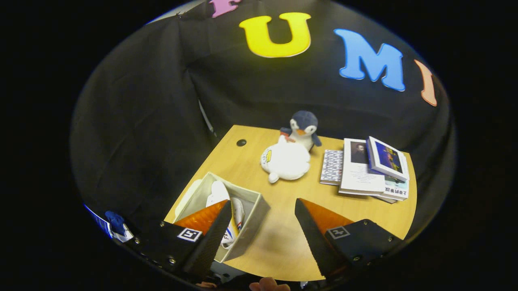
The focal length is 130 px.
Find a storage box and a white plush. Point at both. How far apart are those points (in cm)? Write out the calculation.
Storage box: pixel (256, 207), depth ≈ 28.7 cm
White plush: pixel (285, 157), depth ≈ 45.3 cm
Gap across the image ≈ 15.9 cm
Depth gap = 45.3 − 28.7 = 16.6 cm
Total distance = √(gap across the image² + depth gap²) = √(15.9² + 16.6²) = 23.0 cm
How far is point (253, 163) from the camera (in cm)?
59.9
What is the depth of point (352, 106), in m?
0.47
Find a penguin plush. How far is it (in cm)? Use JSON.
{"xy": [301, 134], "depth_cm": 47.3}
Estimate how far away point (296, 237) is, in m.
0.33
